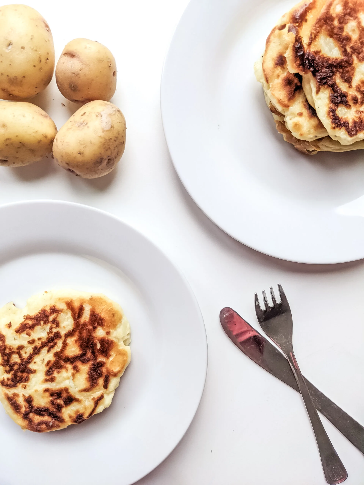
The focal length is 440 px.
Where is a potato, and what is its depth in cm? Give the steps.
Location: (92, 139)
Opposite edges: (69, 170), (116, 106)
Apparent span = √((116 - 69)² + (170 - 106)²) = 79 px
Real span ≈ 7.0 cm
Distance = focal length · real span / apparent span = 440 · 7.0 / 79 = 39.0 cm
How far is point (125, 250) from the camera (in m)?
0.417
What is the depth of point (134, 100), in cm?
43.9
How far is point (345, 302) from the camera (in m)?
0.455
